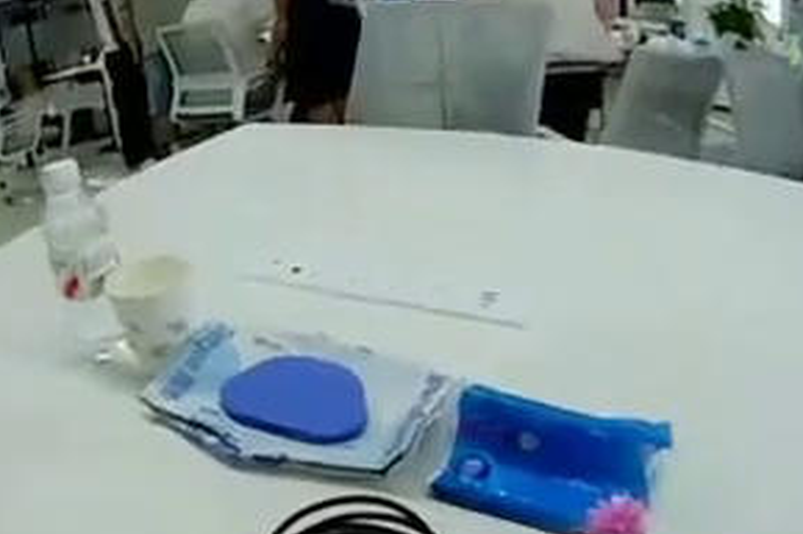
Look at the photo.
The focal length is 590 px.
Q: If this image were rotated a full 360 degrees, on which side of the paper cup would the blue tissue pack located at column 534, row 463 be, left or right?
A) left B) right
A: B
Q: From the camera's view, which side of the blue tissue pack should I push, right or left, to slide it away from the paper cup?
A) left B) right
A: A
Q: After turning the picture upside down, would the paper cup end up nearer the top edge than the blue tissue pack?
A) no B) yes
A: A
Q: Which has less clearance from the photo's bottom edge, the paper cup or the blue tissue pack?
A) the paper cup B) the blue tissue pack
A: B
